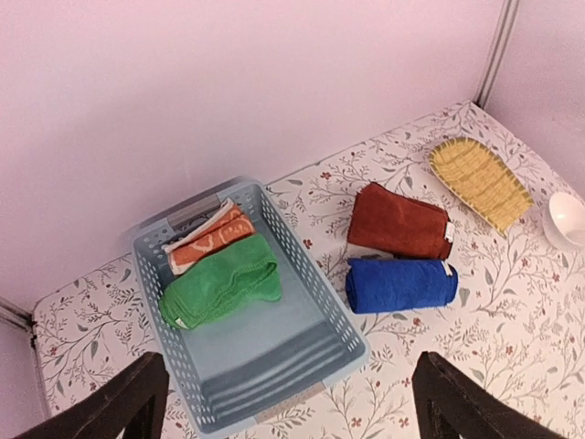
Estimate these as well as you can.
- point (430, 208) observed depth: 443 millimetres
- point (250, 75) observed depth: 384 millimetres
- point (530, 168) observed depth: 553 millimetres
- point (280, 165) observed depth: 537 millimetres
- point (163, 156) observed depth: 400 millimetres
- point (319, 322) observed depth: 404 millimetres
